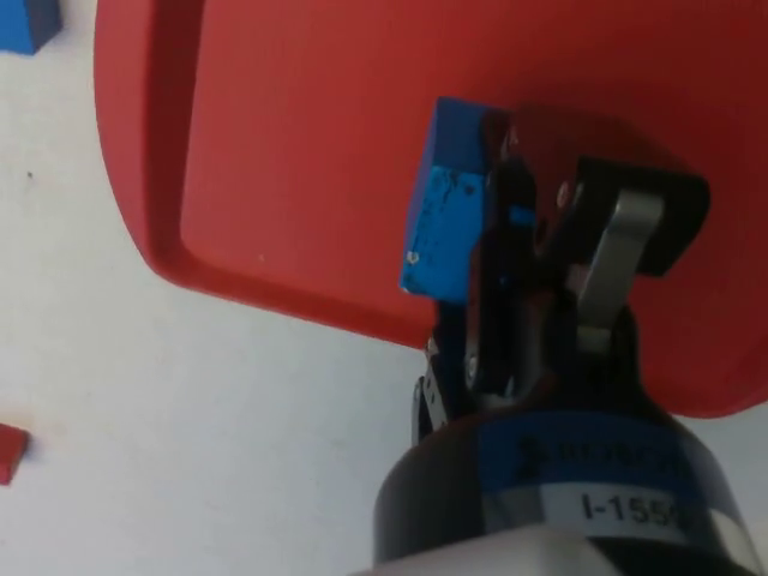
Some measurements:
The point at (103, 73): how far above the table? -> 30 mm
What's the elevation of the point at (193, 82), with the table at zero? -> 0 mm
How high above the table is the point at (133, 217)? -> 24 mm
